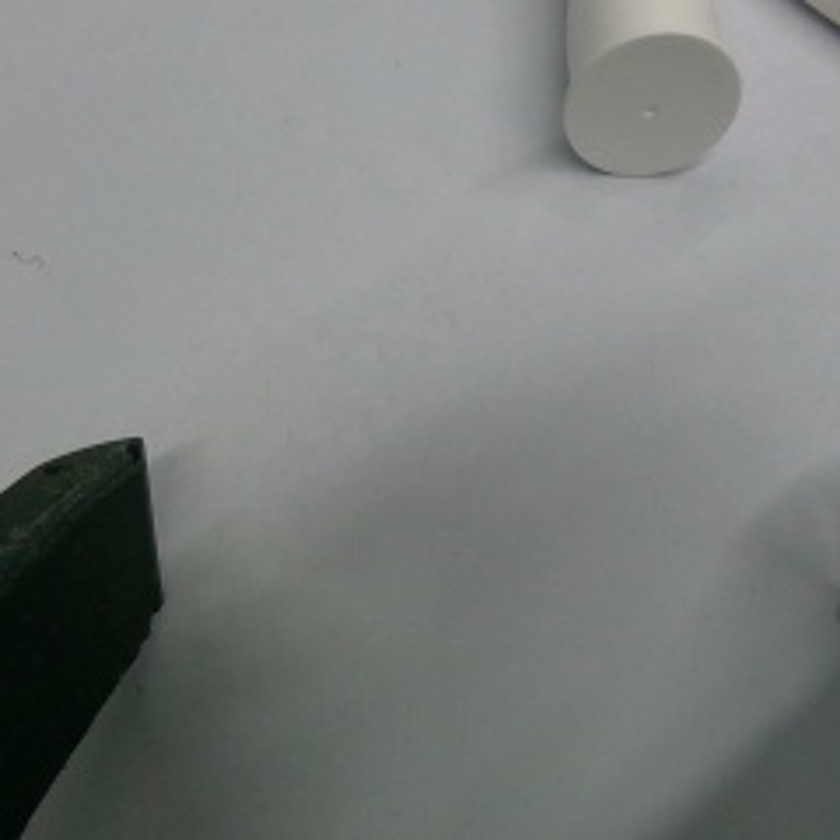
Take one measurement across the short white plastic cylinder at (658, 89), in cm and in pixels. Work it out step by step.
Physical span ~ 2.6 cm
Opposite edges: (568, 89), (740, 89)
Apparent span = 740 - 568 = 172 px
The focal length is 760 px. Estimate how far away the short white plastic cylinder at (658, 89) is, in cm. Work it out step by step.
Distance = focal length * physical span / apparent span = 760 * 2.6 / 172 = 11.5 cm
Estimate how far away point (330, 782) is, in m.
0.088
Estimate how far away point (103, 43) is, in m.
0.148
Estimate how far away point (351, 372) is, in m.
0.113
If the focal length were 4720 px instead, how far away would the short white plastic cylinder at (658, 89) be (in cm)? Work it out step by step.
Distance = focal length * physical span / apparent span = 4720 * 2.6 / 172 = 71.3 cm
